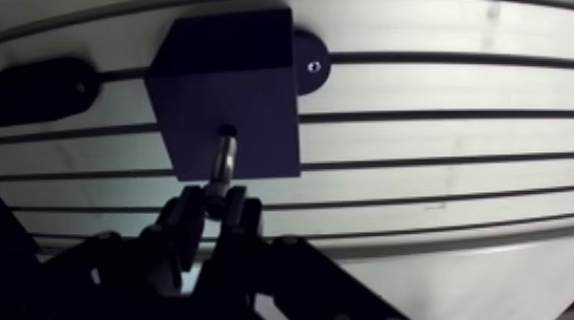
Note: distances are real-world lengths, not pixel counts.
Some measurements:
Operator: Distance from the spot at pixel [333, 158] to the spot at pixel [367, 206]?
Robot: 71 millimeters
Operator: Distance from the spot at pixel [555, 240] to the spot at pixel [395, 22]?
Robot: 352 millimeters
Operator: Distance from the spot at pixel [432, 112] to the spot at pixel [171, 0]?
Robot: 203 millimeters
